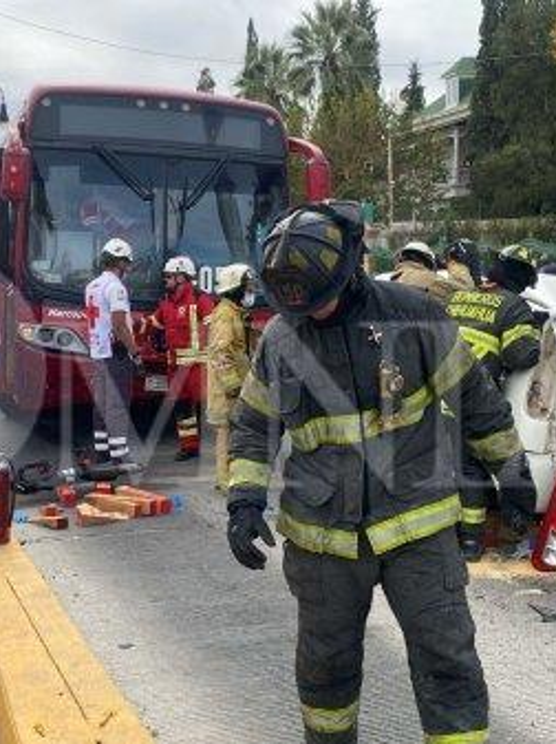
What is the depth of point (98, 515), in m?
7.504
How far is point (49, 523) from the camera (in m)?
7.414
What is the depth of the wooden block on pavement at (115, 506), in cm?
774.2
